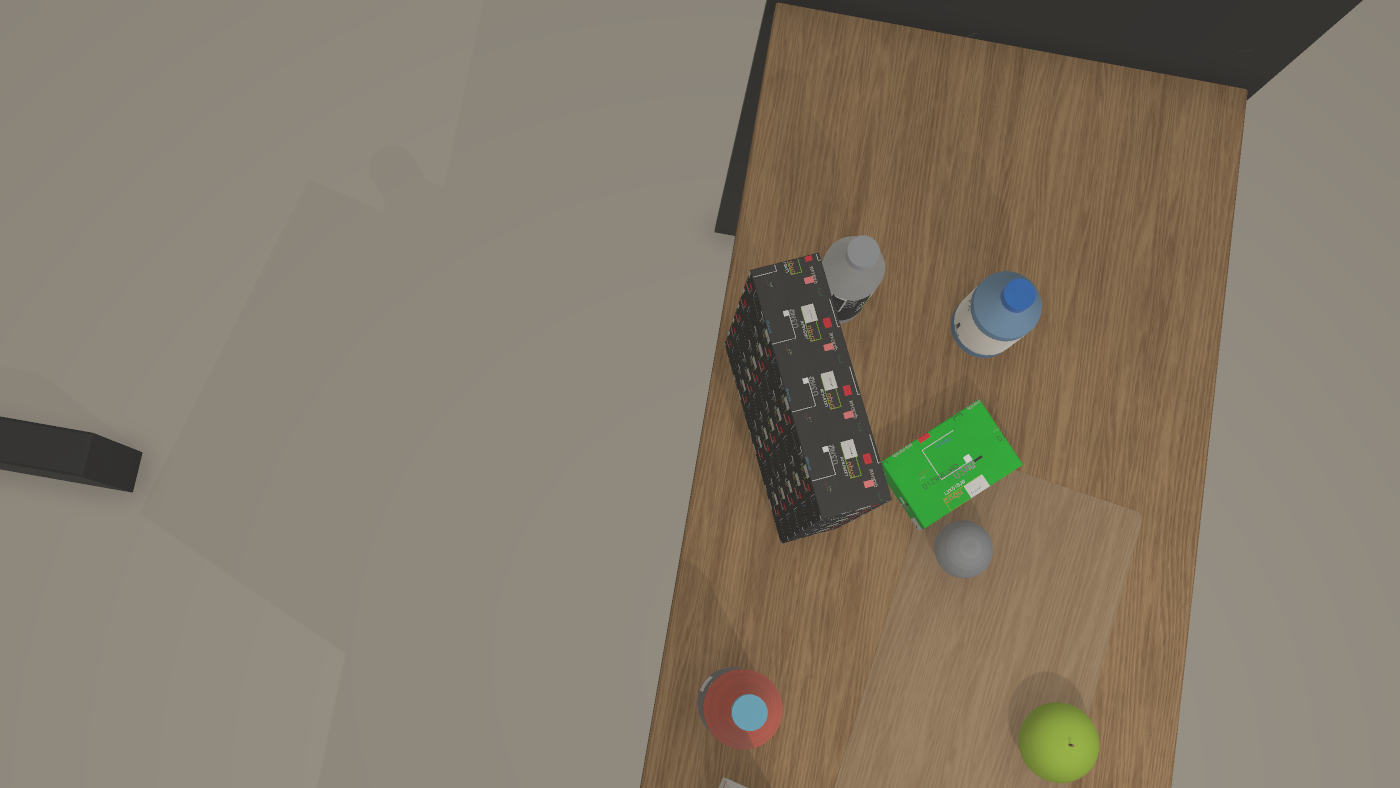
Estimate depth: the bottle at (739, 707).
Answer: 1.21 metres.
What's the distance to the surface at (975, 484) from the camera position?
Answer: 1.43 metres.
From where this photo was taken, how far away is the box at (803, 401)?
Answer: 1.16 metres.
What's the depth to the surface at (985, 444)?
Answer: 1.43 metres.
